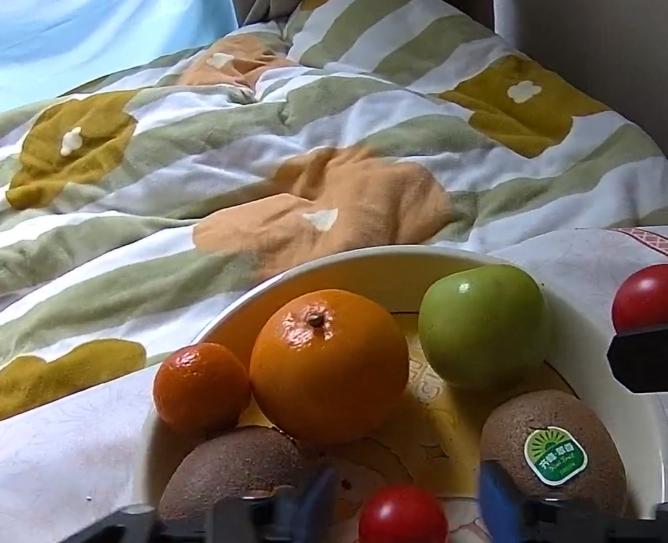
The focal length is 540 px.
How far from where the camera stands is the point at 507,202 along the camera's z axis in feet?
1.931

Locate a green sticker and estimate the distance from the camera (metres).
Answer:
(549, 455), 0.156 metres

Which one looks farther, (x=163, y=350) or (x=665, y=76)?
(x=665, y=76)

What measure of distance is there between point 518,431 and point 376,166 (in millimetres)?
505

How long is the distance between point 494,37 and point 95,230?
28.08 inches

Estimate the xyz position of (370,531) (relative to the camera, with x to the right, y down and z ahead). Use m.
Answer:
(0.011, 0.086, 0.164)

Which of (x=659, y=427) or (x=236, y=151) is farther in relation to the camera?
(x=236, y=151)

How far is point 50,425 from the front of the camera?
25.5 centimetres

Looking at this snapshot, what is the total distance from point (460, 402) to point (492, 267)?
5.9cm

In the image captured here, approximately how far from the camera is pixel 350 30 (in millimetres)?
933

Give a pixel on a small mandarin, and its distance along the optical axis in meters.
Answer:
(201,387), 0.190 meters

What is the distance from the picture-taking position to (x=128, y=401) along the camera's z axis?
10.22 inches

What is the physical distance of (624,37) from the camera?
0.832 m

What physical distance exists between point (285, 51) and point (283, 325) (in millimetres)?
951

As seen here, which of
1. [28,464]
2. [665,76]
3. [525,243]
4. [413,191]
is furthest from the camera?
[665,76]

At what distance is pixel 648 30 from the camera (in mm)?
764

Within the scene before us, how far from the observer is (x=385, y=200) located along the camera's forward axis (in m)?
0.599

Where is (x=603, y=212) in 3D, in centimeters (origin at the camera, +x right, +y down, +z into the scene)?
(28.3, -7.1, 52.1)

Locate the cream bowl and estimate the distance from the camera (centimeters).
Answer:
(656,453), 16.0 centimeters

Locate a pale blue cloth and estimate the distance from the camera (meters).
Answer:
(24, 11), 1.077 meters

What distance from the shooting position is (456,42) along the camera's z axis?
0.856m

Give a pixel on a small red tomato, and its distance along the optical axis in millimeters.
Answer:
(403, 526), 160 millimeters

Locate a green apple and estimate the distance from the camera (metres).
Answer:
[486, 325], 0.195 metres
